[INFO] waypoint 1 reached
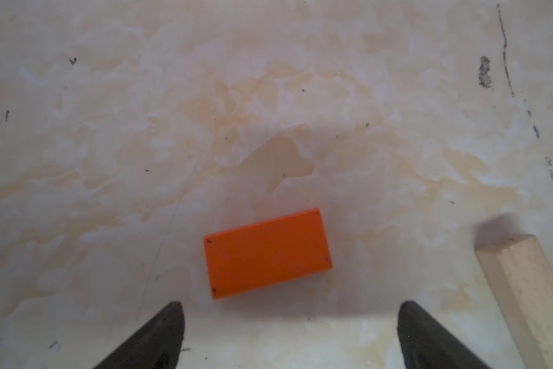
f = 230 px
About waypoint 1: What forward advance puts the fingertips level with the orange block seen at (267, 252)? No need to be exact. approximately 3 cm
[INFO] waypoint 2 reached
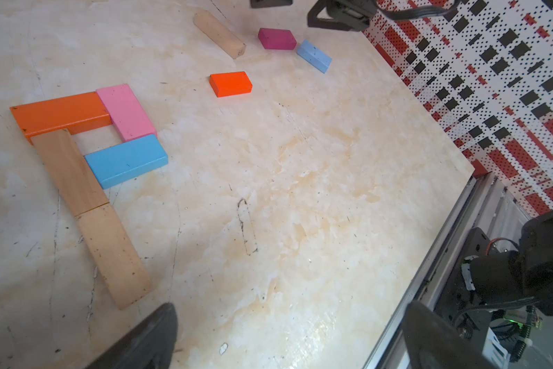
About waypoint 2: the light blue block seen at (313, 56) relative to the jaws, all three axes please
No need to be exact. right by 4 cm, up by 9 cm, forward by 40 cm
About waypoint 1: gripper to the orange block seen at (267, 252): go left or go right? left
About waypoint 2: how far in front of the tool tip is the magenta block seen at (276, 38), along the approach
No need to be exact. approximately 38 cm
